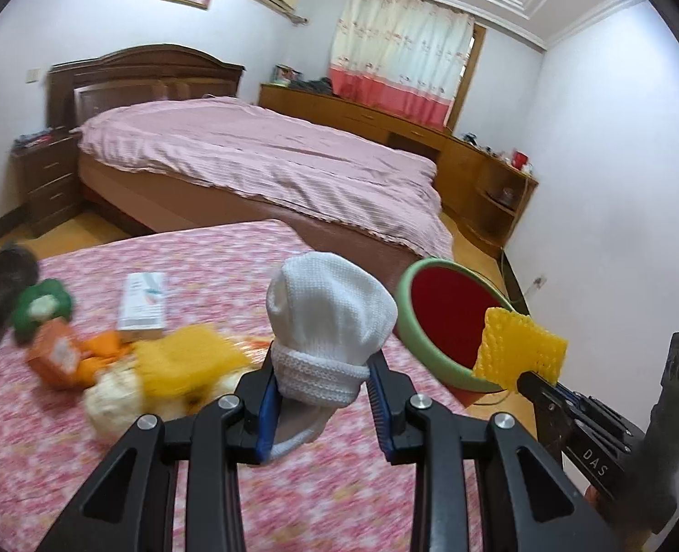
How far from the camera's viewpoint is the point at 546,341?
16.1 centimetres

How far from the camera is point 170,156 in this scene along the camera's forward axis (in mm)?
877

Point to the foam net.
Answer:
[520,347]

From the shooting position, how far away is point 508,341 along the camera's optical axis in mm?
178

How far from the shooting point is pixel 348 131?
282.5 centimetres

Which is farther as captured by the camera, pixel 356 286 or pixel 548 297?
pixel 548 297

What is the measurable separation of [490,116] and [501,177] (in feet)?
3.403

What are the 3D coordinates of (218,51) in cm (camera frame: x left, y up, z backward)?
(113.9, 217.1, -187.7)

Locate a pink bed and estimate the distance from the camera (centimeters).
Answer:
(259, 158), 96.5 centimeters

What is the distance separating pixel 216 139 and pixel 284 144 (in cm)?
34.4

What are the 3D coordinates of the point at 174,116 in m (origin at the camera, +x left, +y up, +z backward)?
(1.010, 0.994, -1.314)

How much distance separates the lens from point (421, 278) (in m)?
0.441

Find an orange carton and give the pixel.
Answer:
(56, 354)

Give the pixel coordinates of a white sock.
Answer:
[330, 313]

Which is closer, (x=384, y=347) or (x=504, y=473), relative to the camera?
(x=504, y=473)

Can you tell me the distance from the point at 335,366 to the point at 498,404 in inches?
47.57

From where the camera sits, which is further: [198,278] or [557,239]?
[557,239]

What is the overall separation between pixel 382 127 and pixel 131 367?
312.3 cm

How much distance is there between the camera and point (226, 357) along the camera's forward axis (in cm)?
18.3

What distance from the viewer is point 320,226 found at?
79.8 centimetres

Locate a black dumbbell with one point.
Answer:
(3,286)

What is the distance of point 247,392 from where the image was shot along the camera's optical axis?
77 millimetres

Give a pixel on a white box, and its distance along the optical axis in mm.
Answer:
[145, 302], 236 mm
